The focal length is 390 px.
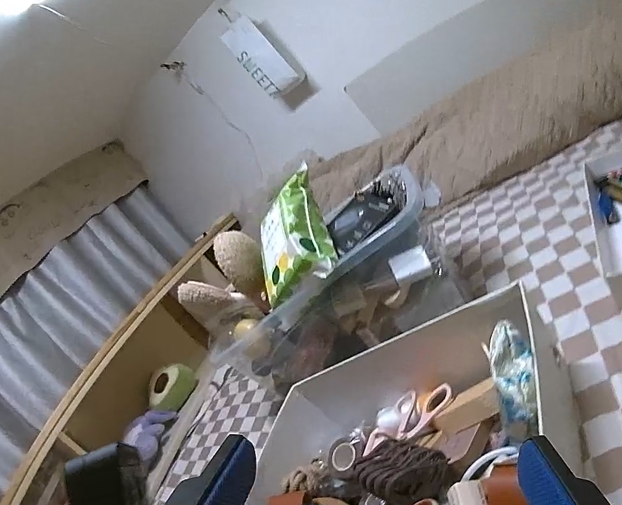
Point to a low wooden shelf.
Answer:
[133, 332]

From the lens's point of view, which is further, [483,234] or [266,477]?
[483,234]

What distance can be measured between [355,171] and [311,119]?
297 millimetres

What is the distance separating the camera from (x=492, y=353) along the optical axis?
0.227m

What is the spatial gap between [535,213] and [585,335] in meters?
0.316

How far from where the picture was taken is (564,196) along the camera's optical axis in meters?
0.552

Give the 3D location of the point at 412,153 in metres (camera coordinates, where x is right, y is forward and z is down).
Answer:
(0.247, 0.944, -0.259)

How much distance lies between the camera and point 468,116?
856mm

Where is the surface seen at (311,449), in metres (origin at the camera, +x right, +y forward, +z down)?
(-0.005, 0.422, 0.234)

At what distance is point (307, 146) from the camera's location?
127.5cm

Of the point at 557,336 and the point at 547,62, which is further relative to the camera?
the point at 547,62

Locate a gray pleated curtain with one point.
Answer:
(9, 306)

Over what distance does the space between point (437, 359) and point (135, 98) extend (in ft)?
4.890

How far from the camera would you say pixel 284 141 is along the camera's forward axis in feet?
4.245

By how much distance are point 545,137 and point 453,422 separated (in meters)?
0.670

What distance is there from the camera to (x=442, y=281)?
0.464m

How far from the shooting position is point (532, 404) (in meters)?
0.188

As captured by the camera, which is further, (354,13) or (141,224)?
(141,224)

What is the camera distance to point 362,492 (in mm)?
319

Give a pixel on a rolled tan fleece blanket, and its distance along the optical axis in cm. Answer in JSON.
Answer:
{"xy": [573, 74], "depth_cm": 62.2}
